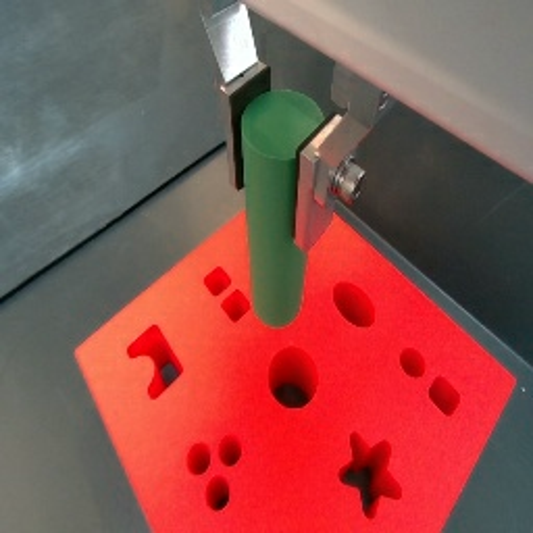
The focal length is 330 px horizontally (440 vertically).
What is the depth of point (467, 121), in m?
0.066
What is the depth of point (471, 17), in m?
0.058
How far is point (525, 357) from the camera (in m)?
0.282
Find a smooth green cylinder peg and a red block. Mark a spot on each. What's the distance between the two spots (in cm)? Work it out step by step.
Smooth green cylinder peg: at (275, 125), depth: about 12.2 cm
Red block: at (373, 409), depth: about 21.7 cm
Difference across the image: about 13.2 cm
Depth difference = 21.7 - 12.2 = 9.5 cm
Straight-line distance = sqrt(difference across the image^2 + depth difference^2) = sqrt(13.2^2 + 9.5^2) = 16.3 cm
